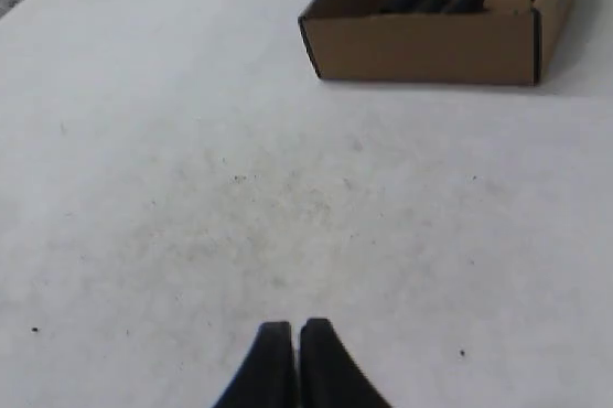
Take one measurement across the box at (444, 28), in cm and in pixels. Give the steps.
Actual size ≈ 15.7 cm
Edges: (300, 28), (561, 28)
Size in the image = 561 - 300 = 261 px
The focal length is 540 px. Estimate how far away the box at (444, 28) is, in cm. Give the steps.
Distance = focal length · actual size / size in the image = 540 · 15.7 / 261 = 32.5 cm
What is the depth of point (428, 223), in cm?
27.0
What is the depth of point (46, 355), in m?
0.290
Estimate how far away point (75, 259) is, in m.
0.334
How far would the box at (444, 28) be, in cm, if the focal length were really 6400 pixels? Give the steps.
Distance = focal length · actual size / size in the image = 6400 · 15.7 / 261 = 385.0 cm
